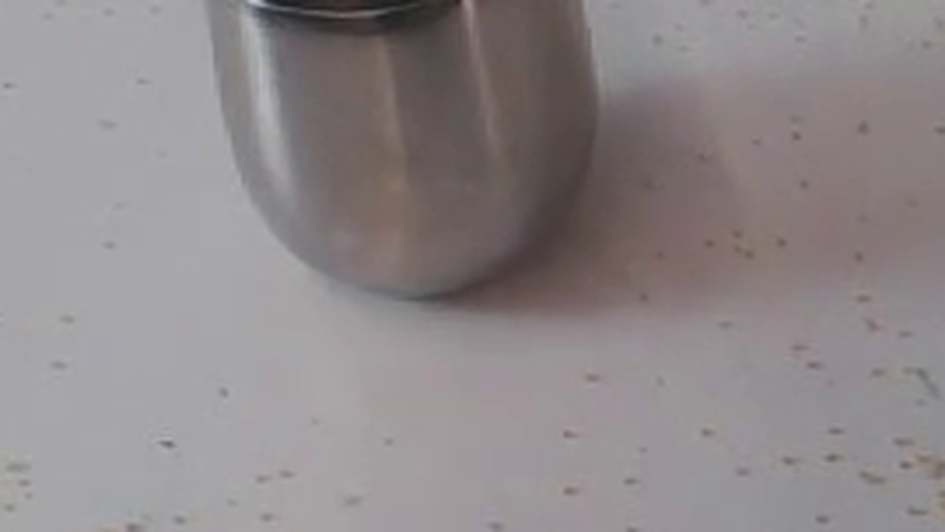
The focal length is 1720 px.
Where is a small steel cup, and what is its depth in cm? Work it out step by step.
Position in the image: (400, 47)
Opposite edges: (222, 97), (586, 25)
Size in the image = sqrt((586 - 222)^2 + (97 - 25)^2) = 371 px
Physical size: about 7.1 cm
Depth = focal length * physical size / size in the image = 1720 * 7.1 / 371 = 32.9 cm
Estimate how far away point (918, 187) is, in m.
0.361
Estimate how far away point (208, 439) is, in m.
0.331
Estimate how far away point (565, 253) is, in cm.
35.8
